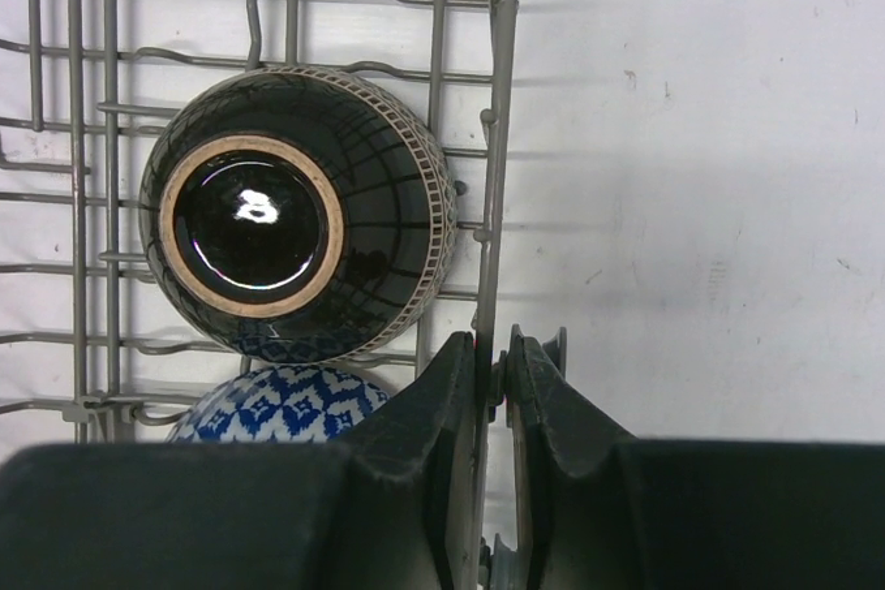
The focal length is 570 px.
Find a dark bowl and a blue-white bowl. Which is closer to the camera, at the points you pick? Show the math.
Dark bowl: pixel (297, 215), depth ~ 16.1 cm
Blue-white bowl: pixel (290, 401), depth ~ 19.9 cm
Comparison: 16.1 < 19.9
Closer: dark bowl
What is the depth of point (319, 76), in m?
0.17
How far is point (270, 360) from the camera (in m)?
0.19
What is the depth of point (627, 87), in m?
0.23
